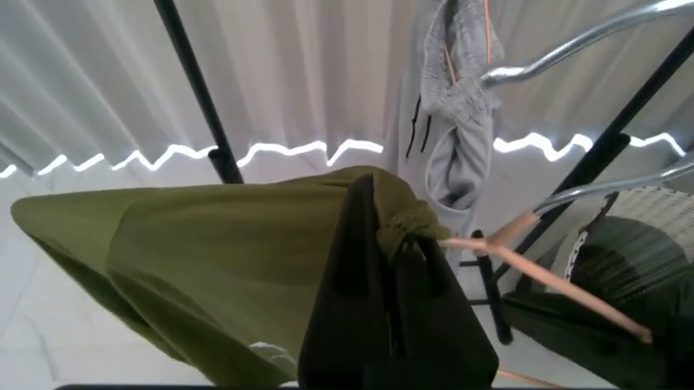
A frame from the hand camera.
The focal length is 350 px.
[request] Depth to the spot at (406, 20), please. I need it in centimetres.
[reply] 109.5 cm
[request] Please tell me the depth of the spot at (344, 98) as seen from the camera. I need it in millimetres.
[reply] 1377 mm
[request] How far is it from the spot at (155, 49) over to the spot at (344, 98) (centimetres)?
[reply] 67.3 cm
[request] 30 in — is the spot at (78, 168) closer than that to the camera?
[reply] Nope
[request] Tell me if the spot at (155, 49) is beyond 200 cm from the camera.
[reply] Nope
